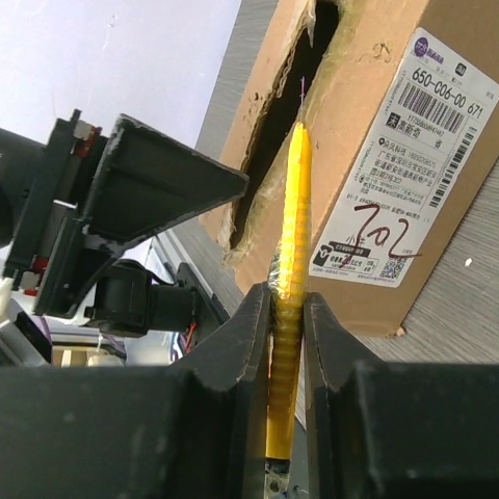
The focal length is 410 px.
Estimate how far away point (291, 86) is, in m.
0.26
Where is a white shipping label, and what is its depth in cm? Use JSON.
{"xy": [441, 101], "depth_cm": 20.4}
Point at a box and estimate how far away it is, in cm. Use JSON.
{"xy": [422, 85], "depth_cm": 19.4}
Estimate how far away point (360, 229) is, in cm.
22.4
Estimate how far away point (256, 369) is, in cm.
7.6
